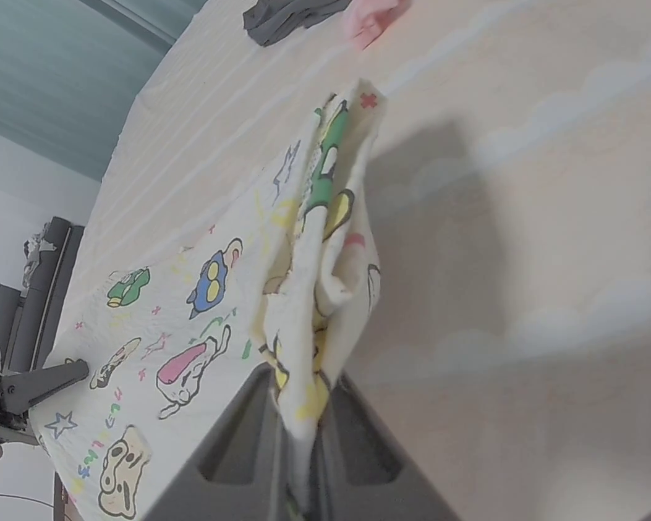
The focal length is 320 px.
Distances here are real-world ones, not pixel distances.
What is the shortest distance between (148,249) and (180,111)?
291 mm

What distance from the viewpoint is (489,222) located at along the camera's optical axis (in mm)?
124

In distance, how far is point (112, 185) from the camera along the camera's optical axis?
0.82 meters

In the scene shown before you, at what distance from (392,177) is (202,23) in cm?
96.0

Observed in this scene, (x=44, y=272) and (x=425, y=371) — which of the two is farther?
(x=44, y=272)

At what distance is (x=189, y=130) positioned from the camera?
428mm

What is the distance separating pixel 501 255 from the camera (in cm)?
11.8

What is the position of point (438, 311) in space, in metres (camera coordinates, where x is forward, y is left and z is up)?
(0.130, -0.046, -0.021)

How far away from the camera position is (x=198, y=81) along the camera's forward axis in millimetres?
502

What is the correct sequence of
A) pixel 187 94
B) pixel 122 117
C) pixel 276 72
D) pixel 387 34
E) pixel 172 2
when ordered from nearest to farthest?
pixel 387 34
pixel 276 72
pixel 187 94
pixel 172 2
pixel 122 117

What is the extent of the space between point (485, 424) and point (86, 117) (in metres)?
2.41

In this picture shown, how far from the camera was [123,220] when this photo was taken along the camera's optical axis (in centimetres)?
55.7

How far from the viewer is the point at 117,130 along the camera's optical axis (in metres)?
1.75

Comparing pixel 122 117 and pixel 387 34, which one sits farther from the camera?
pixel 122 117

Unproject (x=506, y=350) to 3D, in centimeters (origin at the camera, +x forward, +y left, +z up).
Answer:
(10.9, -6.5, -3.4)

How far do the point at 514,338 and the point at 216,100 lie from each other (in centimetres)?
43.3

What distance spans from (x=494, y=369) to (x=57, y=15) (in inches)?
80.71

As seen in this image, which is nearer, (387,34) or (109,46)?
(387,34)

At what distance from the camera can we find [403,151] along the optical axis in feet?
0.53

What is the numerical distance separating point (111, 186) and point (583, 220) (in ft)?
3.39

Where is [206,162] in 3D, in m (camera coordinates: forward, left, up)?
(0.337, 0.135, 0.109)

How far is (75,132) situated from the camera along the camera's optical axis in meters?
1.71

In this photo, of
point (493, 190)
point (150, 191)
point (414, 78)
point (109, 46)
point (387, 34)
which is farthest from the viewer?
point (109, 46)
